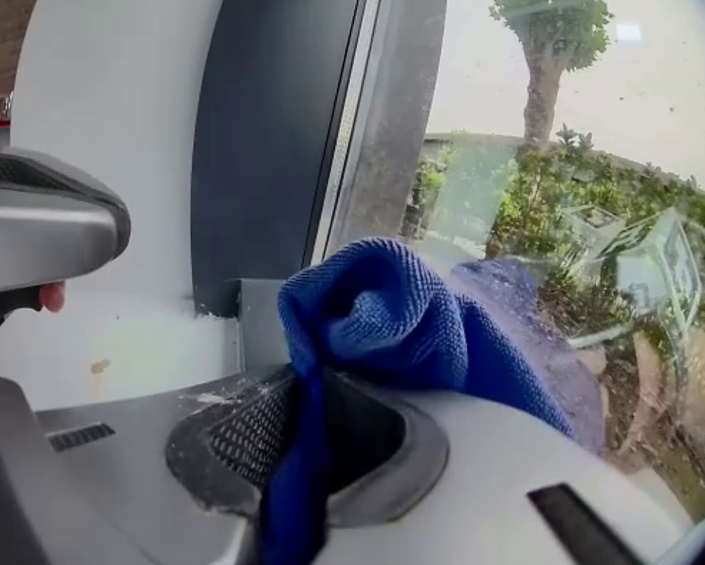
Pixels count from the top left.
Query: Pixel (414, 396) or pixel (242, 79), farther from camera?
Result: pixel (242, 79)
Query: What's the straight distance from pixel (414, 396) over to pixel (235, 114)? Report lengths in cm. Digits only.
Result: 21.3
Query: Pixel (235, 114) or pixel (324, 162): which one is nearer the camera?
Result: pixel (235, 114)
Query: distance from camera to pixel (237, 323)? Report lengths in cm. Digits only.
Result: 21.5
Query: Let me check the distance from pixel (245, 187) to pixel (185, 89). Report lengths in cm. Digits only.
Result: 12.3
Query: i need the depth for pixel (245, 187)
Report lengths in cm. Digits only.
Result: 16.0
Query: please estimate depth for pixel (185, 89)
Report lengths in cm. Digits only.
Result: 11.6
